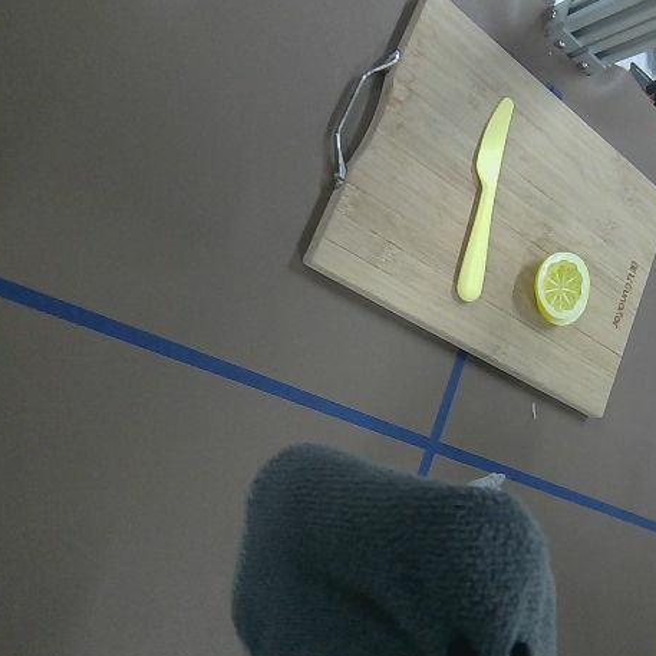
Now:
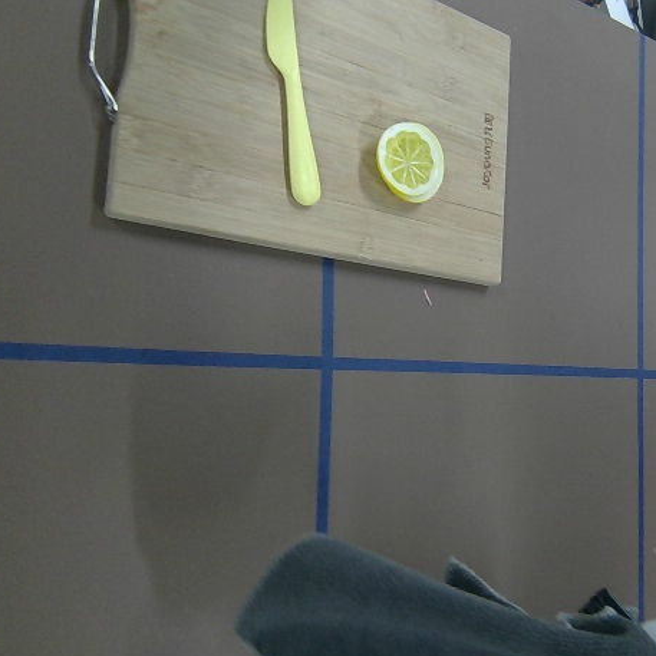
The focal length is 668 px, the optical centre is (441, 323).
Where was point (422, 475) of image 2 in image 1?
hidden
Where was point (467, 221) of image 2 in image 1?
[589, 353]
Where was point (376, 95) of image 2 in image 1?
[549, 221]
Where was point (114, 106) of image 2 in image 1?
[342, 174]
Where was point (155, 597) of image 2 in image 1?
[226, 619]
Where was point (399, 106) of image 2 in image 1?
[565, 236]
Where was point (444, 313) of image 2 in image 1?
[544, 430]
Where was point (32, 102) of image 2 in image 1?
[280, 152]
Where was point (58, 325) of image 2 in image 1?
[234, 345]
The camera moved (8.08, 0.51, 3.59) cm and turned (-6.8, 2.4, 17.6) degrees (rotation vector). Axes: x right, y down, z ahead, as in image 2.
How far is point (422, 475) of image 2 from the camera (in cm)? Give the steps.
In image 1: hidden, so can't triangulate
Depth ≈ 56.8 cm
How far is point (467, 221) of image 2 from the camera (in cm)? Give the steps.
In image 1: (589, 353)
Lens distortion: small
With the camera's turn undone = (589, 353) rotated by (6.8, -2.4, -17.6) degrees = (551, 233)
Shift in x = 551 - 467 = 84 px
Pixels from centre = 551 - 441 = 110 px
Depth = (focal length · move right - pixels from centre · move ahead) / shift = (668 · 8.08 - 110 · 3.59) / 84 = (5397.44 - 394.9) / 84 = 5002.54 / 84 = 59.6 cm
